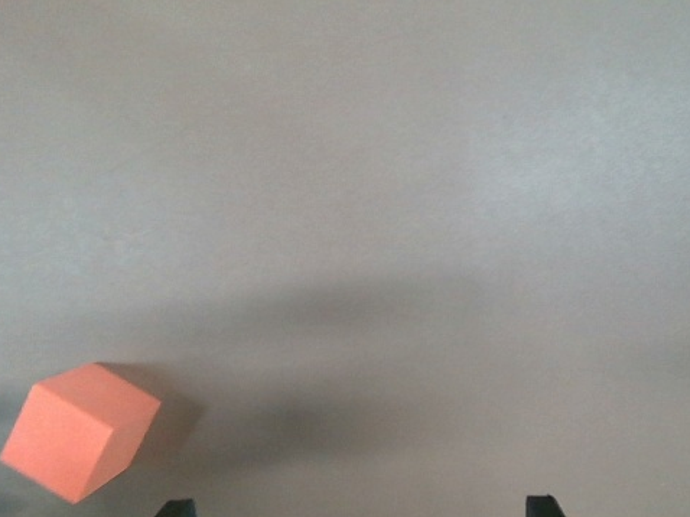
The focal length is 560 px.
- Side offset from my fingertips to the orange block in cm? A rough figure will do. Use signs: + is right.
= -19
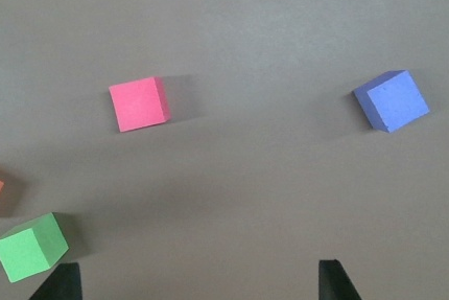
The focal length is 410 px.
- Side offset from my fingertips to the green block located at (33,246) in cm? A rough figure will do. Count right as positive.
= -24
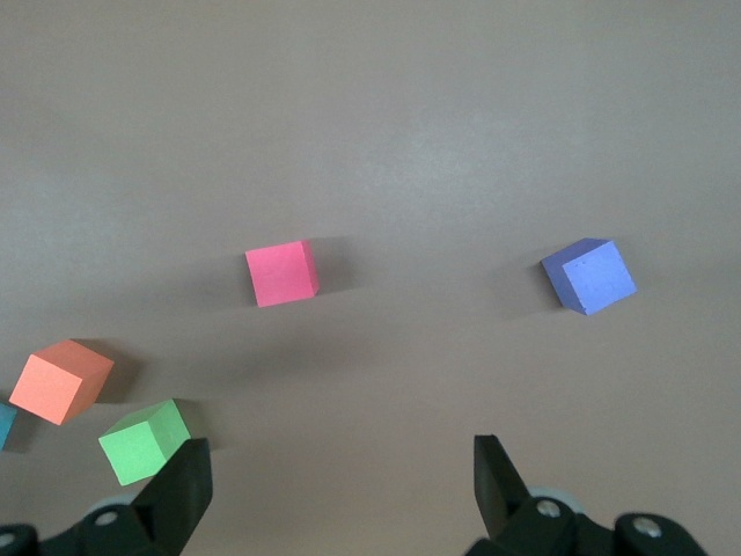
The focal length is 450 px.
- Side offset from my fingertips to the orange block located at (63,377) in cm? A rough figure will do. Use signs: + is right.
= -31
